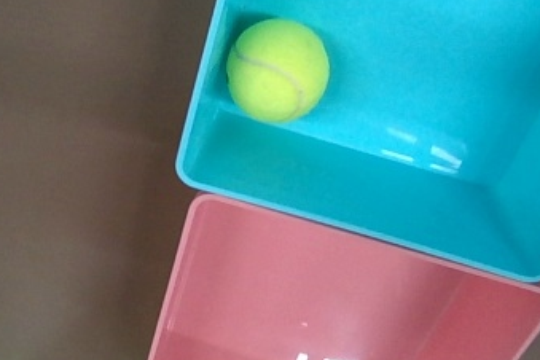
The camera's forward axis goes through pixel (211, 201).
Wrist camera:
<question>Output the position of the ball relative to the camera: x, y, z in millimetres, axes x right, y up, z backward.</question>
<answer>(41, 81, -372)</answer>
